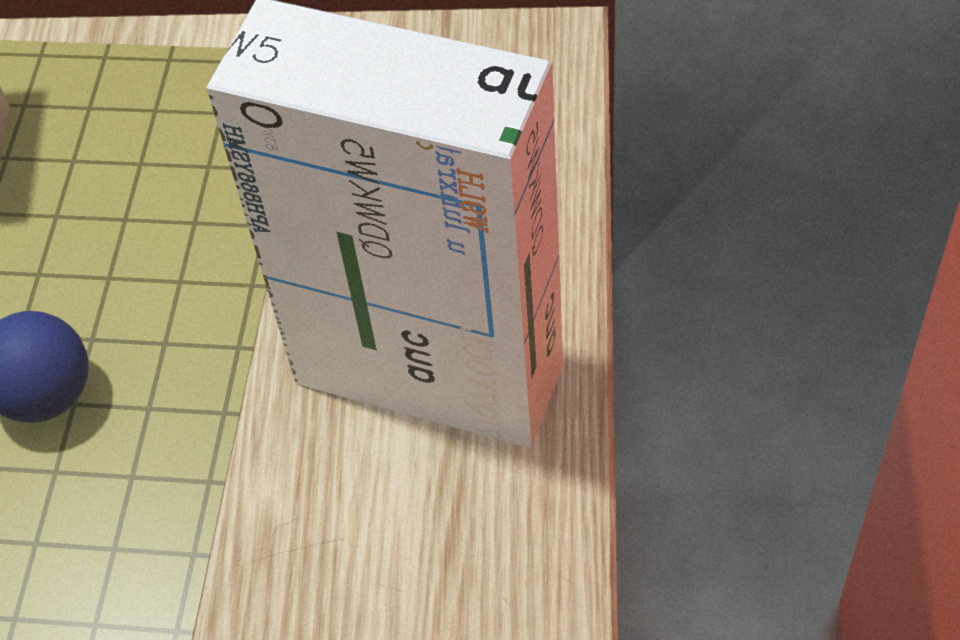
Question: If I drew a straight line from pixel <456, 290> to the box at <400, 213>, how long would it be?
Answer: 3.7 centimetres

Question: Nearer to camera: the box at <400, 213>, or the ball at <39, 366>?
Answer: the box

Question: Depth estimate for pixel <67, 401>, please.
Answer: 57.3 centimetres

